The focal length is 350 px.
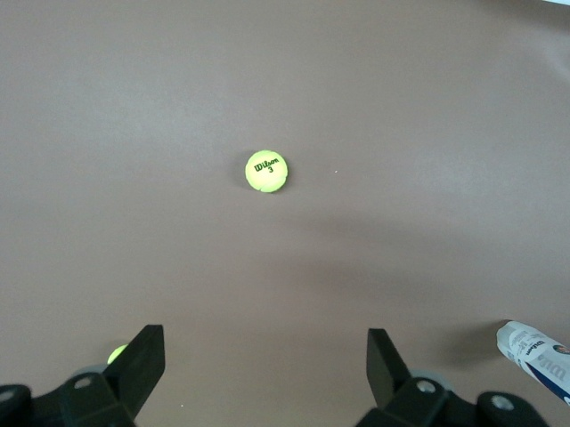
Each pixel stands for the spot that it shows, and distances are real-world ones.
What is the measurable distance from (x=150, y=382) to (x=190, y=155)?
1.649 feet

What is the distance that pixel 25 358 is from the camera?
0.63 meters

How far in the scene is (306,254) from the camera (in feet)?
2.06

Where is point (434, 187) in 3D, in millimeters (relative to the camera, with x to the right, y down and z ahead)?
(266, -55, 625)

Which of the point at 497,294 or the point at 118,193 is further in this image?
the point at 497,294

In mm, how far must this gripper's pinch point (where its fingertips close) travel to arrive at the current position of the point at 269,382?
559

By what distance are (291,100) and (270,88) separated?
4.2 cm

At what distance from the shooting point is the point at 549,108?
24.28 inches

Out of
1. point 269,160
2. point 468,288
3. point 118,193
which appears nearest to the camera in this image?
point 269,160

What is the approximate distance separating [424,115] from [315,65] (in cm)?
21.0

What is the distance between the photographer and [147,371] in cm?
13.7

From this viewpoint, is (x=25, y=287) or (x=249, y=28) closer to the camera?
(x=249, y=28)

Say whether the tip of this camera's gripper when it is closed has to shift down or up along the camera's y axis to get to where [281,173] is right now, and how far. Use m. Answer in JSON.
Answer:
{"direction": "up", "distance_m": 0.133}

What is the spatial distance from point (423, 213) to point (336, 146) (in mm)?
203

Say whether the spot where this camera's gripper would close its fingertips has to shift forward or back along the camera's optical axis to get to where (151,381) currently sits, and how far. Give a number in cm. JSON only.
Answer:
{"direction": "back", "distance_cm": 2.6}

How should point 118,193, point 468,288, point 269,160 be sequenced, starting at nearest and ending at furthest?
point 269,160 → point 118,193 → point 468,288

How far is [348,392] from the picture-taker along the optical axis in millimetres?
672

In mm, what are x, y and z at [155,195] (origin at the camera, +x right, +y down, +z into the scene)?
(-231, -39, 600)

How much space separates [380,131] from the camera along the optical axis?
606 mm

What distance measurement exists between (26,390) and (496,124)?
718 millimetres

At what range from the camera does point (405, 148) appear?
0.61 m

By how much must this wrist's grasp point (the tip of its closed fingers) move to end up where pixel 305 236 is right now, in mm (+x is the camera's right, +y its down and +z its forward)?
(43, -28, 460)

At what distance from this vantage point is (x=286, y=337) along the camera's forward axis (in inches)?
25.56

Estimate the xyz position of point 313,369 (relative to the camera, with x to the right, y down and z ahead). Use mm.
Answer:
(50, 293, 661)

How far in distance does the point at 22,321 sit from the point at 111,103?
0.42 m

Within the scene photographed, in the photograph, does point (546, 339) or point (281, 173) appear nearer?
point (281, 173)

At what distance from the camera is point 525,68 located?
1.983ft
